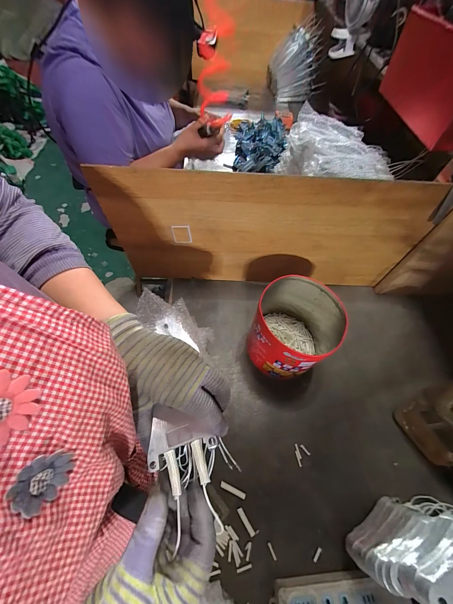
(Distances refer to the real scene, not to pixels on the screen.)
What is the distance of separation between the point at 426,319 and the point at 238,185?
0.565 metres

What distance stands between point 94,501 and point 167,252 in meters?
0.435

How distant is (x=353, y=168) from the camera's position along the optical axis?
50.4 cm

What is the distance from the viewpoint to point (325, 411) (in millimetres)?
462

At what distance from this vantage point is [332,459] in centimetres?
42.2

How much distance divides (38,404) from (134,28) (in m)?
1.065

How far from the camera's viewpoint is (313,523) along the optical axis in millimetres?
374

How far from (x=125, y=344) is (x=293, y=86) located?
4.701 feet

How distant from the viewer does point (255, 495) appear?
0.389 m

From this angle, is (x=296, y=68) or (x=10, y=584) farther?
(x=296, y=68)

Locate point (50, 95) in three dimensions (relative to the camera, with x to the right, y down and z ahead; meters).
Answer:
(-0.472, -0.553, 0.663)

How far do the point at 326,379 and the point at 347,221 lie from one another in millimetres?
318

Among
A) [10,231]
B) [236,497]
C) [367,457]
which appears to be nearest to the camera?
[10,231]

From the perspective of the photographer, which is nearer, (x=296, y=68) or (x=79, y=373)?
(x=79, y=373)

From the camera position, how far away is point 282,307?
0.552 m

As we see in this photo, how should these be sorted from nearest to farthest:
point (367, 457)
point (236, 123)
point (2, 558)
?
point (2, 558) → point (367, 457) → point (236, 123)

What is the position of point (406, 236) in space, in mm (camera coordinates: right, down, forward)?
(362, -131, 485)

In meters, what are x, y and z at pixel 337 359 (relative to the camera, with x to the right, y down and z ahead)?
(0.245, 0.129, 0.527)

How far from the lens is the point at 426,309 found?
611 mm

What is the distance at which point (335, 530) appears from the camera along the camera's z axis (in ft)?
1.206

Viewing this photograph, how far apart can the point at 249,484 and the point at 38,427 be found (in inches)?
14.72

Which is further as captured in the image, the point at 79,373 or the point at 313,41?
the point at 313,41

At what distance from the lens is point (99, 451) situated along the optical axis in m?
0.171
